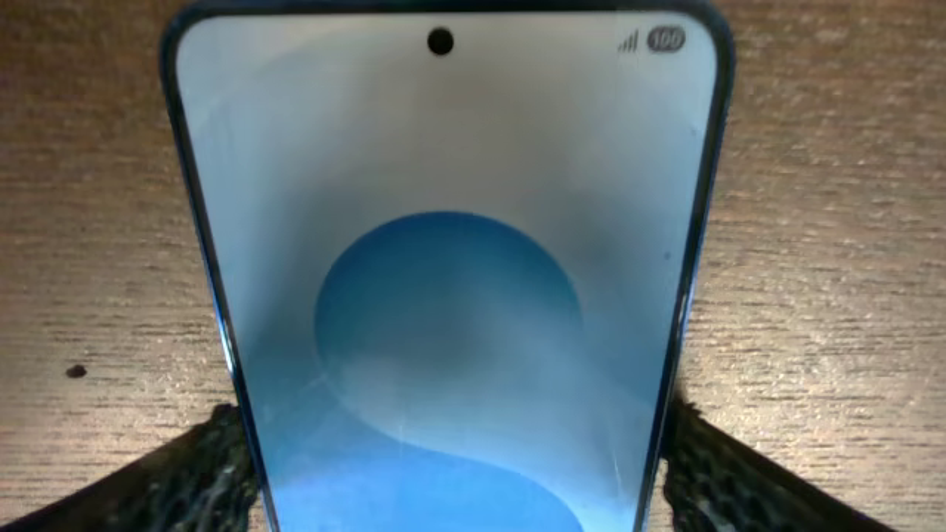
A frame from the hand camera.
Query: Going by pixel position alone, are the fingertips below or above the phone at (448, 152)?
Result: below
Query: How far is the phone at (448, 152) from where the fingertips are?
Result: 56 mm
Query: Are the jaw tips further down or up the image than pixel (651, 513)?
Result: up
